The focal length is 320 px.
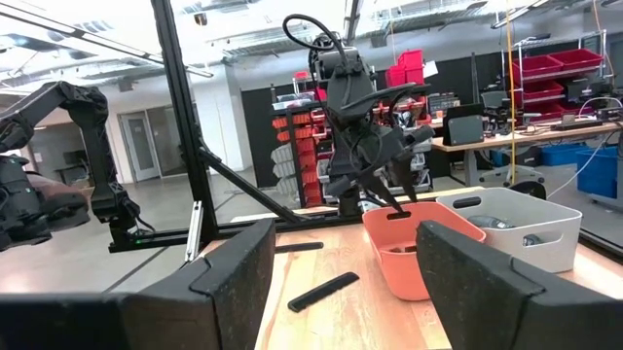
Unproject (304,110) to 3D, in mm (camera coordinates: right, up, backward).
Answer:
(-71, 538, -2534)

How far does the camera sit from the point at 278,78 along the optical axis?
4.741 meters

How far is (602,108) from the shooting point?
2.292 m

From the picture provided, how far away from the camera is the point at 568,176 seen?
323.9cm

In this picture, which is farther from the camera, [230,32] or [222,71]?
[222,71]

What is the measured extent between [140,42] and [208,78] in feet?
3.175

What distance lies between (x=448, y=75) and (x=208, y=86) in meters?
3.418

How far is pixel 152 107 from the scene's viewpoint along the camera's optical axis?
4.758 metres

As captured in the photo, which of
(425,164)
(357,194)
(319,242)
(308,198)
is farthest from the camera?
(308,198)

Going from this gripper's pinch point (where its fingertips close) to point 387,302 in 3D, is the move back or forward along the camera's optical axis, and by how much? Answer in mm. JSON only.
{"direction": "forward", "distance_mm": 322}

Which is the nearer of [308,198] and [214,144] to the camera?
[308,198]

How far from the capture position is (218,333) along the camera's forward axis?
0.061 m

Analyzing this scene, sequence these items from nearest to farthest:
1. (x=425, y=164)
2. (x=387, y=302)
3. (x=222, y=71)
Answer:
(x=387, y=302)
(x=425, y=164)
(x=222, y=71)

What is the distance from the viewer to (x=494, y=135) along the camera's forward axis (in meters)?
2.199

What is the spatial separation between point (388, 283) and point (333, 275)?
0.376ft

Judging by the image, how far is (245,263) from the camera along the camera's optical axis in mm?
75

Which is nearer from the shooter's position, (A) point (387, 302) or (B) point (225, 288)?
(B) point (225, 288)

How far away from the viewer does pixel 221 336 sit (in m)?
0.062

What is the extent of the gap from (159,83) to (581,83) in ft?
18.008

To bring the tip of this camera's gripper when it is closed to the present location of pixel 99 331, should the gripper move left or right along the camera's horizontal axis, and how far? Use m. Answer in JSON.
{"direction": "left", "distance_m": 0.035}

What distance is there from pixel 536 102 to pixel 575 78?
0.537 metres

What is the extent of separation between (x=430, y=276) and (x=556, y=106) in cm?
452.2

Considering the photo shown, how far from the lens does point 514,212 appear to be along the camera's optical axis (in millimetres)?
559

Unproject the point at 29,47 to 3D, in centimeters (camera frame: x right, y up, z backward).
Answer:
(-358.8, 165.3, -397.7)

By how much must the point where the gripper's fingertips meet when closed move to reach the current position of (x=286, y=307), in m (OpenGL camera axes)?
(-0.049, -0.170, -0.348)

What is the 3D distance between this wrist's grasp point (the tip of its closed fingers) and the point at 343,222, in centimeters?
65.2

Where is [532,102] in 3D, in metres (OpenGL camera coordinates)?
(2.498, 0.854, -3.564)
